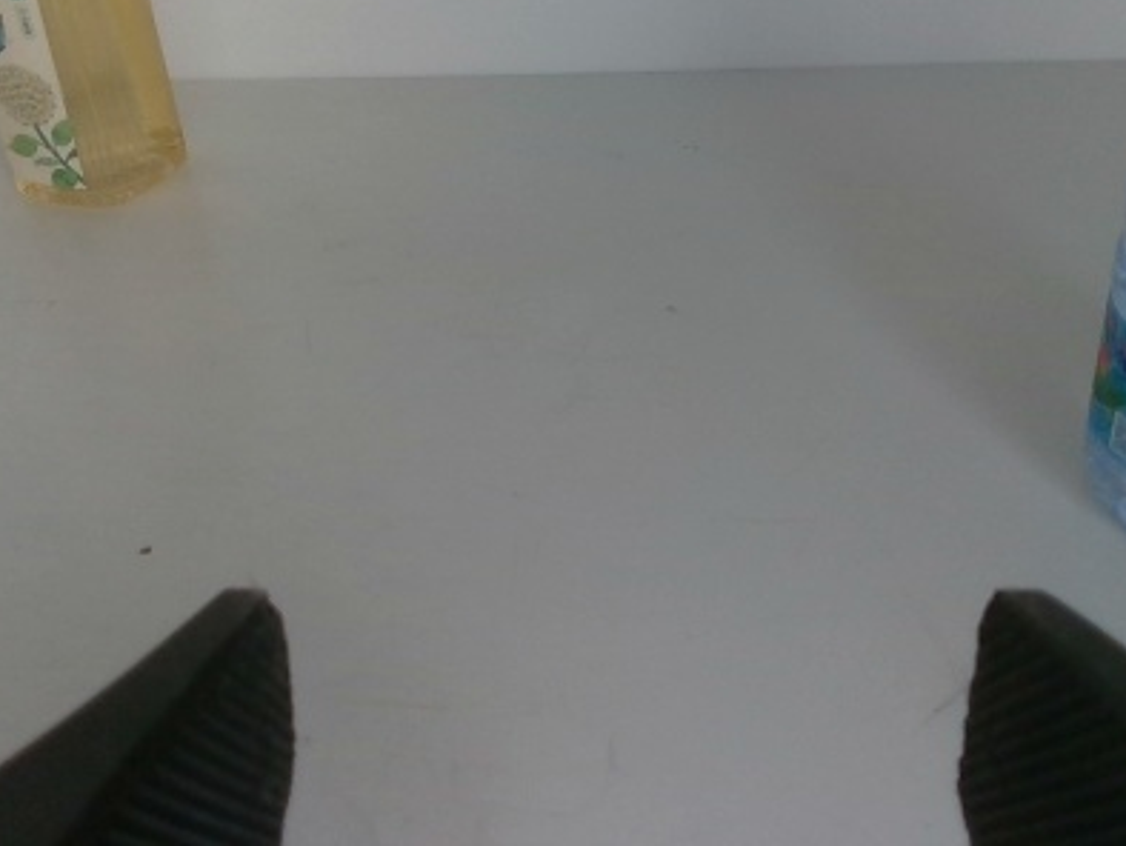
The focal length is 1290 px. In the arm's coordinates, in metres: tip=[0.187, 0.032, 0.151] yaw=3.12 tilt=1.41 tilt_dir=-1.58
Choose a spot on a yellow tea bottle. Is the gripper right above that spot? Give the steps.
Yellow tea bottle: at (58, 18)
Spot straight below the gripper: below the image
Gap right in the image ≈ -0.203 m
Gap up in the image ≈ 0.399 m
Image right, in the arm's axes = (cos(yaw), sin(yaw)) = (cos(3.12), sin(3.12)) = (-1.000, 0.022)
Image up, in the arm's axes = (-sin(yaw), cos(yaw)) = (-0.022, -1.000)
Move = gap right × image right + gap up × image up = -0.203 × (-1.000, 0.022) + 0.399 × (-0.022, -1.000) = (0.194, -0.403) m
Target = tip + move = (0.187, 0.032) + (0.194, -0.403) = (0.381, -0.371) m
Distance to move = √(0.194² + (-0.403)²) = 0.447 m
Lined up (within 0.02 m)? 0.447 ≥ 0.02, so no
